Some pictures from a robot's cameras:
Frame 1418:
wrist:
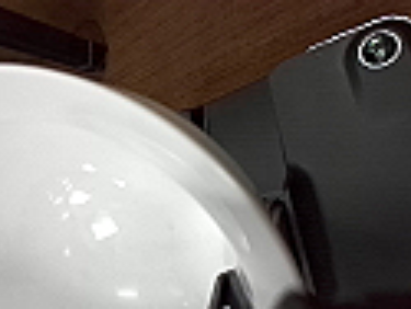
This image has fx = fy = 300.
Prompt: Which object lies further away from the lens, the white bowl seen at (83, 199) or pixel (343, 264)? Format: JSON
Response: {"value": "pixel (343, 264)"}

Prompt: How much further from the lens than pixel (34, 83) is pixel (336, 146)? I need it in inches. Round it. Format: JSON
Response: {"value_in": 13}

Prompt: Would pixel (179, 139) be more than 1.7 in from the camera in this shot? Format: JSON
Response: {"value": true}

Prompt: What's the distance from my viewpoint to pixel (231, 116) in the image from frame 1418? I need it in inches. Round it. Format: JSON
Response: {"value_in": 25}

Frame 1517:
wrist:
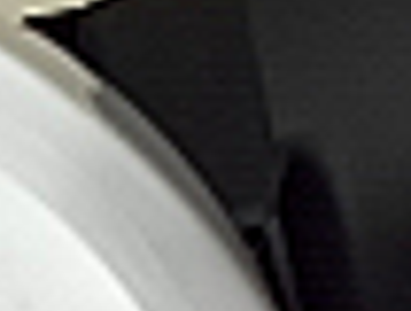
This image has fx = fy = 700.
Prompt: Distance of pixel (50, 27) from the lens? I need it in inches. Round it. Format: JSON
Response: {"value_in": 26}

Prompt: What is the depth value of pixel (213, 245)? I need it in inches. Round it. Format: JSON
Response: {"value_in": 5}

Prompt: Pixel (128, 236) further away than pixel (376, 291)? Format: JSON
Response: {"value": false}

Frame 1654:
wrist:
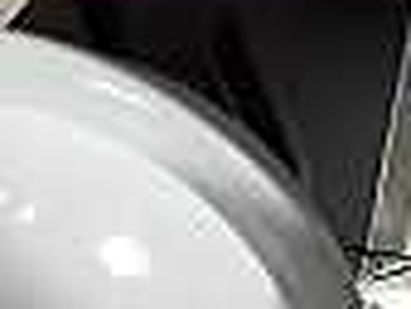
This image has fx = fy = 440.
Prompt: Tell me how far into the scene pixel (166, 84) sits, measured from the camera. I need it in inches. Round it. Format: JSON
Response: {"value_in": 5}

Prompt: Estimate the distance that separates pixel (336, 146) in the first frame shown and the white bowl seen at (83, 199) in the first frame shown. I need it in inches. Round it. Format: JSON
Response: {"value_in": 15}

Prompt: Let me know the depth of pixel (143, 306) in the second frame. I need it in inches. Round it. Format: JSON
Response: {"value_in": 5}

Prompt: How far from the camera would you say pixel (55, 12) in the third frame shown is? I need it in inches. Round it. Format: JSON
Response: {"value_in": 26}

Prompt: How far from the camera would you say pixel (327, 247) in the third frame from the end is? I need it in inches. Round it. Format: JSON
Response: {"value_in": 17}

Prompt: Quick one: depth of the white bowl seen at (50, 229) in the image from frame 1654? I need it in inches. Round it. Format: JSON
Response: {"value_in": 7}

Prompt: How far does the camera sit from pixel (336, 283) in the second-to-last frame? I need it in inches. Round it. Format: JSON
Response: {"value_in": 18}

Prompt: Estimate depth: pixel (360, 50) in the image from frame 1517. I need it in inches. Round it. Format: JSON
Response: {"value_in": 19}

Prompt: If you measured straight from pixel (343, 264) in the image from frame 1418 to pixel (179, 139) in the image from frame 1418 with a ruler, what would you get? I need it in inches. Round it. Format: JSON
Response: {"value_in": 16}

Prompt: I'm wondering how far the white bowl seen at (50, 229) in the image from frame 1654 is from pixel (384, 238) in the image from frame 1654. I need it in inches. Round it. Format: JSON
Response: {"value_in": 16}

